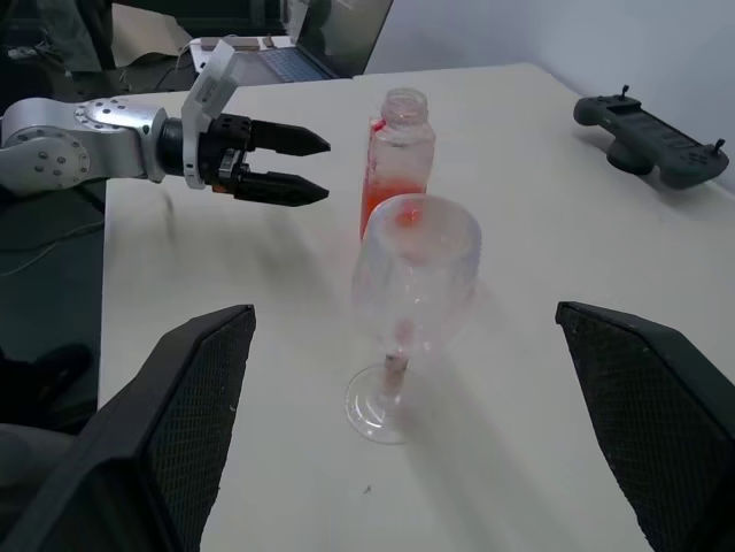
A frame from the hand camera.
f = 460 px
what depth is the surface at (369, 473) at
0.305 m

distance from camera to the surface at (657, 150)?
0.571 m

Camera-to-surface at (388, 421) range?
0.333 m

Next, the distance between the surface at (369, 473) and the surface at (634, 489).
0.252 m

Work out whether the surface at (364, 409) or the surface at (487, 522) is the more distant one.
the surface at (364, 409)

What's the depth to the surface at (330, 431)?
0.323 m

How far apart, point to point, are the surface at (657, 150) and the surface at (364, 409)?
0.513 m

